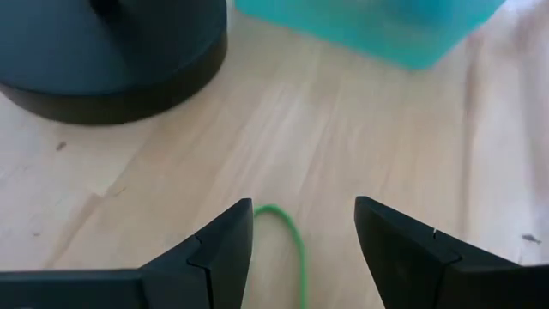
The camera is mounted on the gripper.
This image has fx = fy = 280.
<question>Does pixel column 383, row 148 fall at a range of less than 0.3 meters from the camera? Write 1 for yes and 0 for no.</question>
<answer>1</answer>
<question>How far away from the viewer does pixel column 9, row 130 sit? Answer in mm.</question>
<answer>146 millimeters</answer>
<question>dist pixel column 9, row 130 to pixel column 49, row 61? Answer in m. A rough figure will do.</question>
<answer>0.05 meters</answer>
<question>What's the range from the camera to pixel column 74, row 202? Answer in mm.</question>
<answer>136 millimeters</answer>
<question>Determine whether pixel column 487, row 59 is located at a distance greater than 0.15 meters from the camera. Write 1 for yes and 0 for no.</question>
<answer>1</answer>
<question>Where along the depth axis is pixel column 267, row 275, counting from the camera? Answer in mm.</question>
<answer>137 millimeters</answer>
